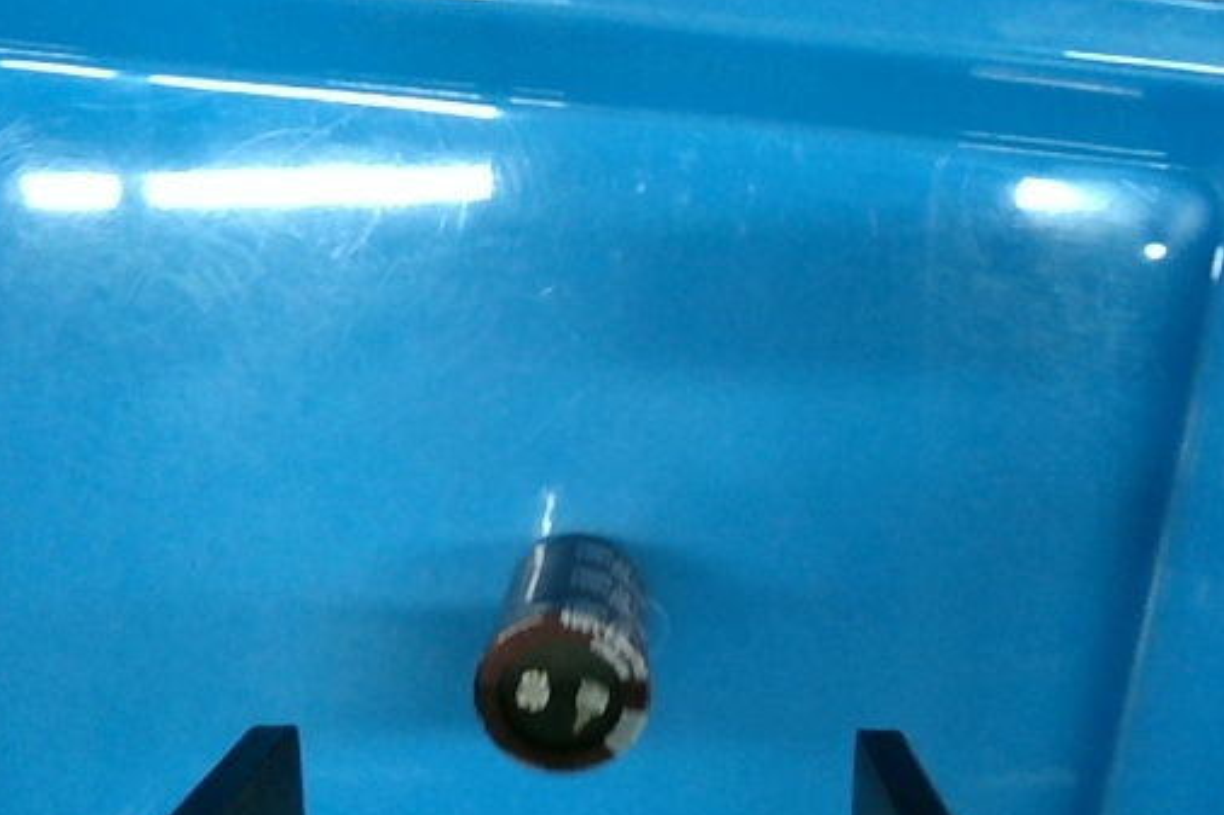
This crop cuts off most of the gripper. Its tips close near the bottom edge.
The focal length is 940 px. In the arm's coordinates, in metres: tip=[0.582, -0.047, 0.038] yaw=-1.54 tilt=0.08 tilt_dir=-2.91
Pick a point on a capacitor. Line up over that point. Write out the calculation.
Capacitor: pixel (564, 656)
Going straight down, the gripper lands at: (577, 785)
Offset right in the picture: about -0.002 m
Offset up in the picture: about 0.024 m
Picture right, in the arm's axes = (cos(yaw), sin(yaw)) = (cos(-1.54), sin(-1.54)) = (0.031, -1.000)
Picture up, in the arm's axes = (-sin(yaw), cos(yaw)) = (1.000, 0.031)
Move = offset right * picture right + offset up * picture up = -0.002 * (0.031, -1.000) + 0.024 * (1.000, 0.031) = (0.024, 0.003) m
Target = tip + move = (0.582, -0.047) + (0.024, 0.003) = (0.606, -0.044) m
Length of the move = sqrt(0.024^2 + 0.003^2) = 0.024 m
Lined up before the move (within 0.02 m)? 0.024 >= 0.02, so no
